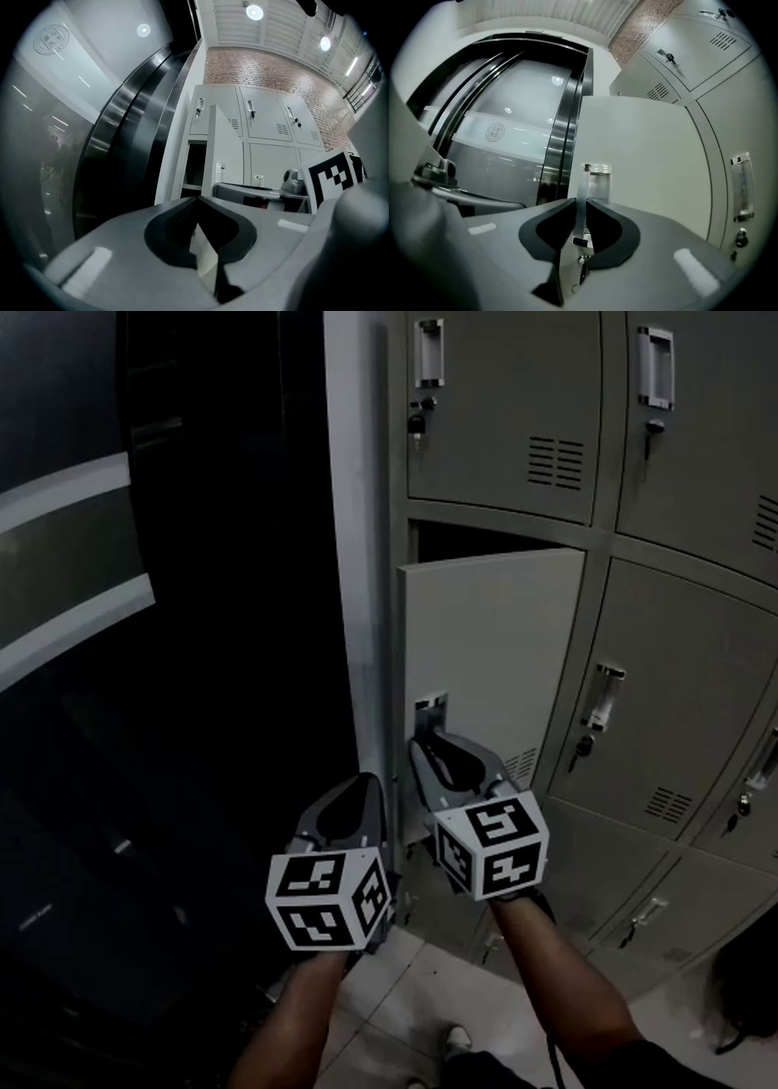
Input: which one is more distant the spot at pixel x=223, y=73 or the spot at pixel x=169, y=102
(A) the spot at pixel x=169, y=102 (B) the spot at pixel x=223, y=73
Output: B
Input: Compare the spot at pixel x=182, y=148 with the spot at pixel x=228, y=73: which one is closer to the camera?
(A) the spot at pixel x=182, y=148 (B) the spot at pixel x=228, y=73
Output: A
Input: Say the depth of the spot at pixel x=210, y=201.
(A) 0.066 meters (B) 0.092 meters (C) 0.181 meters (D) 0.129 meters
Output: B
